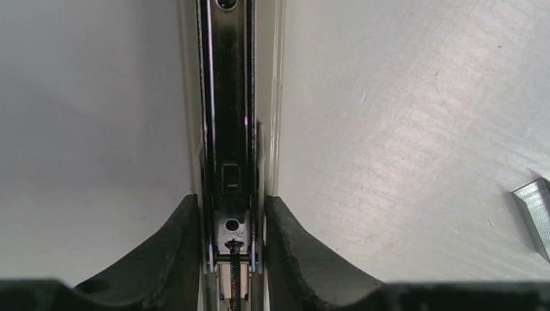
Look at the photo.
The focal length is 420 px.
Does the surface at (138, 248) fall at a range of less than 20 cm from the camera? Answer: Yep
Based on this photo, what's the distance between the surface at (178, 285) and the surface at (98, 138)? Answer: Just about 8.8 cm.
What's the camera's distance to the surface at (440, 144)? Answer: The depth is 16.0 cm.
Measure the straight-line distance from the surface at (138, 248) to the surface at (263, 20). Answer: Just about 8.3 cm.
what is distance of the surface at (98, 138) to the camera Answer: 14.9 cm from the camera.
